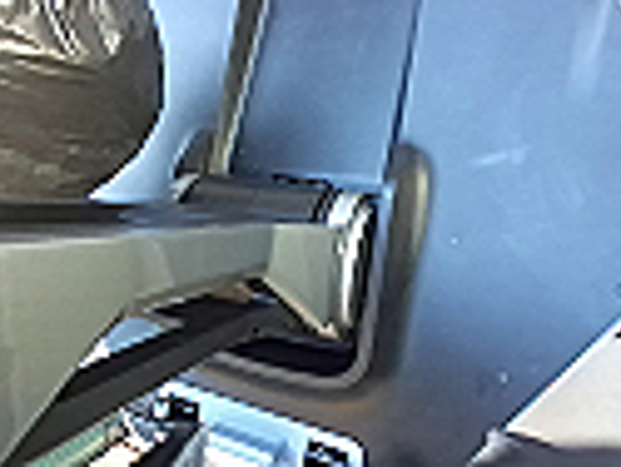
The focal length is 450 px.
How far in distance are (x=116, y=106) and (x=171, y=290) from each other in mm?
175

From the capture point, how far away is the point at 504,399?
36.3 centimetres

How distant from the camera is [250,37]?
48.4 cm

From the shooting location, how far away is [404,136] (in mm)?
394

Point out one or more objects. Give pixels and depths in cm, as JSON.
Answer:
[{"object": "trash bag", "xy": [7, 91], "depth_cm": 24.8}]

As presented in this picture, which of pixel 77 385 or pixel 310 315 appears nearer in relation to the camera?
pixel 77 385

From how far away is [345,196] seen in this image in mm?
342

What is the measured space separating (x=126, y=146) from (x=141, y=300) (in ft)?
0.668

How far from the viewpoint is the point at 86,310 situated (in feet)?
0.474

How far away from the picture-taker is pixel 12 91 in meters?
0.249

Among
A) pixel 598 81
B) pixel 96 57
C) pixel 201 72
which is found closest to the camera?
pixel 96 57

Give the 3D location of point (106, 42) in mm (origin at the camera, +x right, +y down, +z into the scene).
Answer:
(-125, -118, 269)

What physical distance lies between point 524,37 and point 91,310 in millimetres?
394

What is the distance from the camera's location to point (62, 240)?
0.442ft

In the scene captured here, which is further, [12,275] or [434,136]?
[434,136]

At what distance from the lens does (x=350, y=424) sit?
1.261 feet

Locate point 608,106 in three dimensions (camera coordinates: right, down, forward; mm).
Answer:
(232, -99, 361)

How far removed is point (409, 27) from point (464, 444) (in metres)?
0.368
